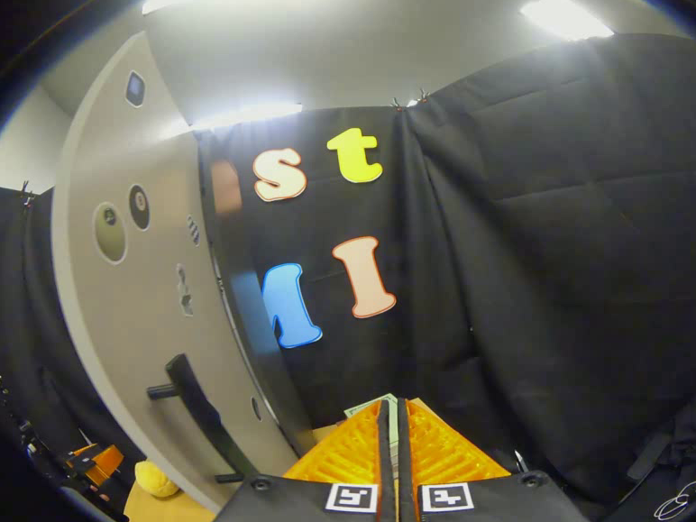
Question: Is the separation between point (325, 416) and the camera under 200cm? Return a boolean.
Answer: true

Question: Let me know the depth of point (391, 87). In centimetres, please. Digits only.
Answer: 112.6

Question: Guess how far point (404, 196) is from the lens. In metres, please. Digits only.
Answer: 1.068

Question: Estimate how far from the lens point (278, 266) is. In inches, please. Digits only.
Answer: 35.7

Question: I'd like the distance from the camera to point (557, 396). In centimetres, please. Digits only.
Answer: 68.6

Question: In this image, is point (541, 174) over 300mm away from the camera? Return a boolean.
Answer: true

